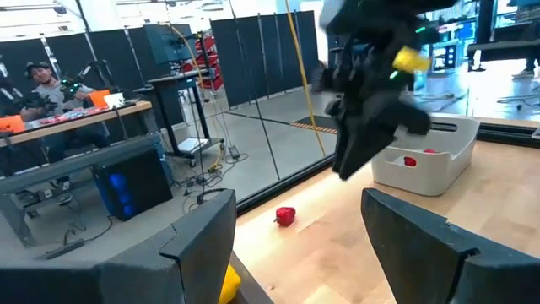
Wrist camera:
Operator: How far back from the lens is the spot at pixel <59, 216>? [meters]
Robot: 2.7 m
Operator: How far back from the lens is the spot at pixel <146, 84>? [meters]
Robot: 3.3 m
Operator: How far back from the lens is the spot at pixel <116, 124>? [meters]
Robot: 2.8 m
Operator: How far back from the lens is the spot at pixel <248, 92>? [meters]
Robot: 5.3 m
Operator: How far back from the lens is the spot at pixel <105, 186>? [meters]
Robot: 2.4 m
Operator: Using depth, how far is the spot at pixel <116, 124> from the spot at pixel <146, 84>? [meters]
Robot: 0.7 m
